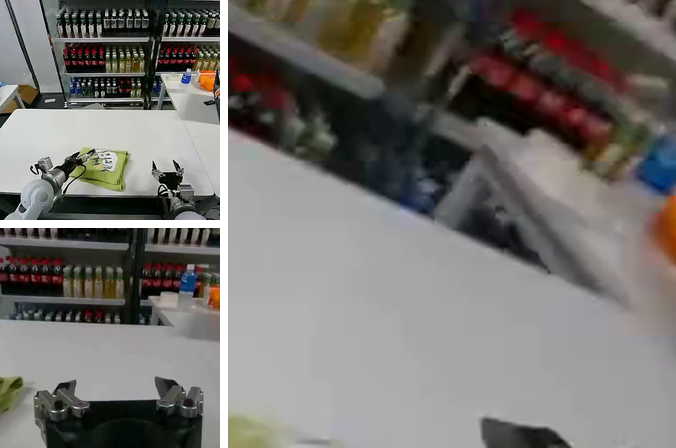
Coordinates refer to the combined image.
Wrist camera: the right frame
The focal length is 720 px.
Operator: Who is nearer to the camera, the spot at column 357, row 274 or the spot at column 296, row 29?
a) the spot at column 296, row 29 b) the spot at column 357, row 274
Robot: b
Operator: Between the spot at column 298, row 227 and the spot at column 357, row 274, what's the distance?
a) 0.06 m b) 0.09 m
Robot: a
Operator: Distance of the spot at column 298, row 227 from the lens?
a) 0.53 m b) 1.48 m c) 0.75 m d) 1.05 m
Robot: a
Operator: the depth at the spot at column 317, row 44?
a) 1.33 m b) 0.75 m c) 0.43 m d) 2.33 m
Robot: a
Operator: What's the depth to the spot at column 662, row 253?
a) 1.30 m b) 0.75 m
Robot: a
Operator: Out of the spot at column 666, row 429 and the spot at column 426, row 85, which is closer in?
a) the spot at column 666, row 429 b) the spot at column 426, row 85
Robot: a
